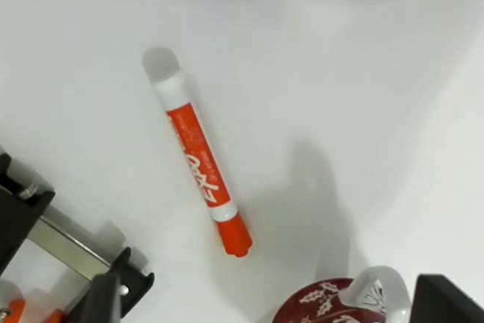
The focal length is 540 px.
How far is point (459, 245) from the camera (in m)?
0.35
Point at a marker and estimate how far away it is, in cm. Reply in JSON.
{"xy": [162, 67], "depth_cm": 30.5}
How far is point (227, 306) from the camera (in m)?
0.38
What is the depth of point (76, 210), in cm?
34.5
